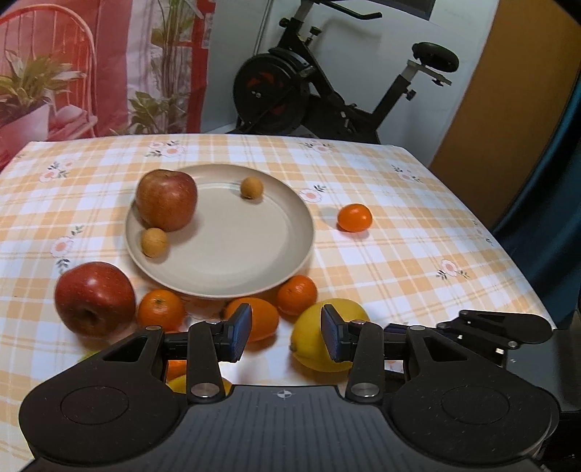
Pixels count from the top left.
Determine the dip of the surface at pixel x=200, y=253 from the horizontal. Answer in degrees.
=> About 2°.
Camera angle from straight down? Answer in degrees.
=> About 47°.
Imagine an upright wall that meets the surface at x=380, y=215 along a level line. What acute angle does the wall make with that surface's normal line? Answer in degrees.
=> About 0°.
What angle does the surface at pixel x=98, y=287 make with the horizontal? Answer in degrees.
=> About 28°.
